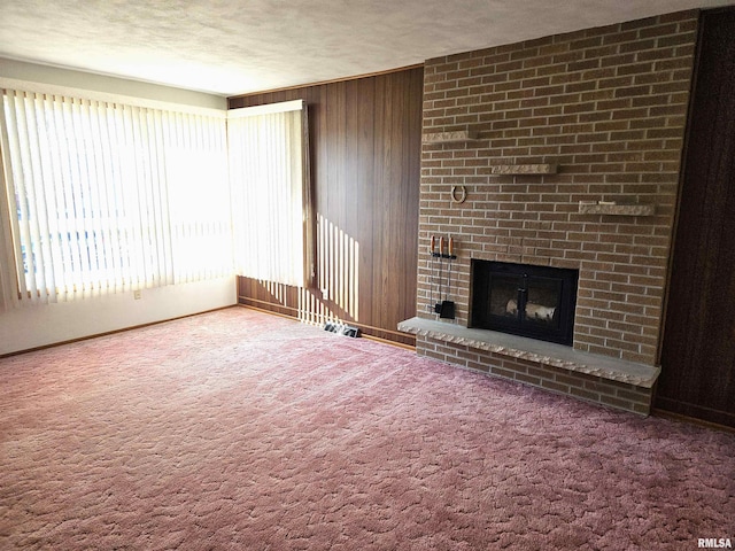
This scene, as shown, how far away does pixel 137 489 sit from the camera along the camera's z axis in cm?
229

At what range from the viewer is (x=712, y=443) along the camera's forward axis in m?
2.75

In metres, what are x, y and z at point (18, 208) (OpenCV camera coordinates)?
(-2.99, -0.58, 3.92)

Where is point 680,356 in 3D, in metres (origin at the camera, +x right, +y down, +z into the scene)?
(2.08, 0.54, 3.03)

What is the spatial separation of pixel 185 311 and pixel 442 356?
3.16m

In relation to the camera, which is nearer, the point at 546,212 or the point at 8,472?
the point at 8,472

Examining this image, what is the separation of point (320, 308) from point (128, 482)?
2.97 m

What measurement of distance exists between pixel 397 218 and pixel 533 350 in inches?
69.1

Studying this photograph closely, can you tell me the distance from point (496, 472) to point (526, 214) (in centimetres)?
188

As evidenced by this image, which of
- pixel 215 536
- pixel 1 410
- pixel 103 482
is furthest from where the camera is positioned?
pixel 1 410

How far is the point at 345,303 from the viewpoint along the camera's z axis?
4.89m

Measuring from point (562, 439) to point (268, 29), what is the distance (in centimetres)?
323

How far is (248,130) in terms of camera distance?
537 cm

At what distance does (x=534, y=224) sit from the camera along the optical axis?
3.41 meters

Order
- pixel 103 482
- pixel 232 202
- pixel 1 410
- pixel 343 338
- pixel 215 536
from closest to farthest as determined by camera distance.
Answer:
1. pixel 215 536
2. pixel 103 482
3. pixel 1 410
4. pixel 343 338
5. pixel 232 202

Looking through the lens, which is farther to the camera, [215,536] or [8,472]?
[8,472]

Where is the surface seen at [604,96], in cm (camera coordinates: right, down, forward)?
(158, -119, 304)

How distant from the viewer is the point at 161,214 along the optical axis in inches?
196

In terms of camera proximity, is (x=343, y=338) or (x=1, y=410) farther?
(x=343, y=338)

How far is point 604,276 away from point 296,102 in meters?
3.46

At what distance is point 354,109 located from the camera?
4500 mm

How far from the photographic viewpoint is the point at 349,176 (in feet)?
15.3

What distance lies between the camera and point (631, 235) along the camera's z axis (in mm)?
3008
